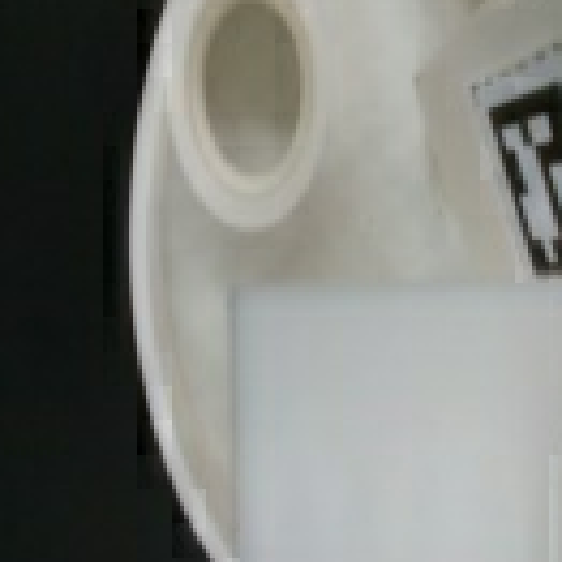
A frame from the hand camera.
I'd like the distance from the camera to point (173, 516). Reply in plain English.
The distance from the camera to point (173, 516) comes out to 17.5 cm.
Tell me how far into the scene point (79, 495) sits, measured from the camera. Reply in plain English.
The estimated depth of point (79, 495) from the camera is 17.5 cm.
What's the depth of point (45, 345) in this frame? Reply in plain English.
The picture puts point (45, 345) at a depth of 17.2 cm.
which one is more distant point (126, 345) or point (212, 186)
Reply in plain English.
Between point (126, 345) and point (212, 186), the more distant from the lens is point (126, 345).
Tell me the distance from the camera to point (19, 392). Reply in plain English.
From the lens, point (19, 392) is about 17.3 cm away.
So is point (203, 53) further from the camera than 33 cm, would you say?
No.
